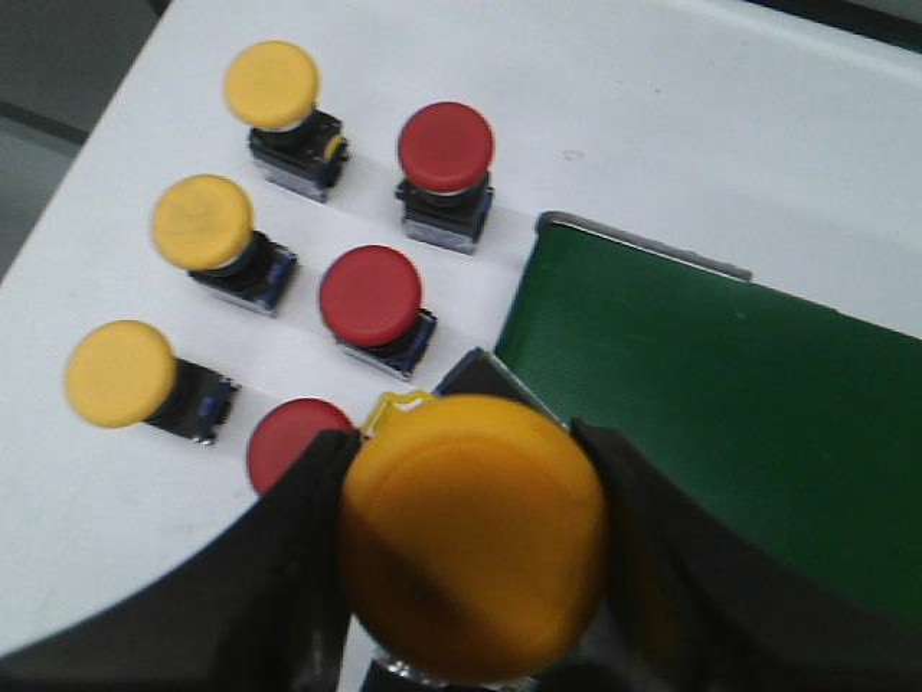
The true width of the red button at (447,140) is 3.7 centimetres.
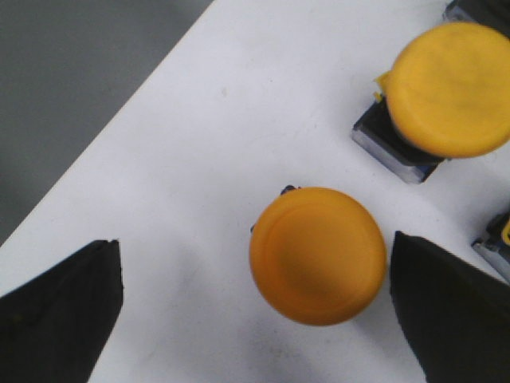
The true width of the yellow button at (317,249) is 3.8 centimetres.
